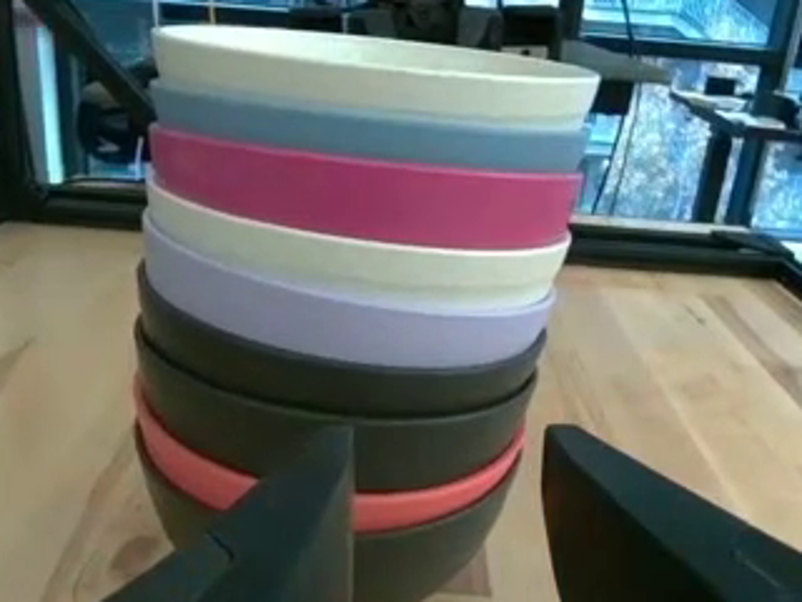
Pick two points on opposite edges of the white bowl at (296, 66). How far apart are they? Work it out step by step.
Actual size ~ 12.3 cm
Edge pixels: (157, 51), (593, 97)
Size in pixels = sqrt((593 - 157)**2 + (97 - 51)**2) = 438 px
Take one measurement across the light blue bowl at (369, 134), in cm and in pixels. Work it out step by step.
Actual size ~ 12.3 cm
Edge pixels: (156, 107), (580, 155)
Size in pixels = sqrt((580 - 156)**2 + (155 - 107)**2) = 427 px
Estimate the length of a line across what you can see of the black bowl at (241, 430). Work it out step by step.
Actual size ~ 11.6 cm
Edge pixels: (145, 393), (507, 443)
Size in pixels = sqrt((507 - 145)**2 + (443 - 393)**2) = 365 px
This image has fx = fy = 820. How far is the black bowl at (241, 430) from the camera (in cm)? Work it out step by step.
Distance = focal length * actual size / size in pixels = 820 * 11.6 / 365 = 26.1 cm
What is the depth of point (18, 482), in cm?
39.2
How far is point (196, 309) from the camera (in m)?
0.239
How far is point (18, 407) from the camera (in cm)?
45.6
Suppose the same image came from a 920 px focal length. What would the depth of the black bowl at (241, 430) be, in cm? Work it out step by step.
Distance = focal length * actual size / size in pixels = 920 * 11.6 / 365 = 29.2 cm
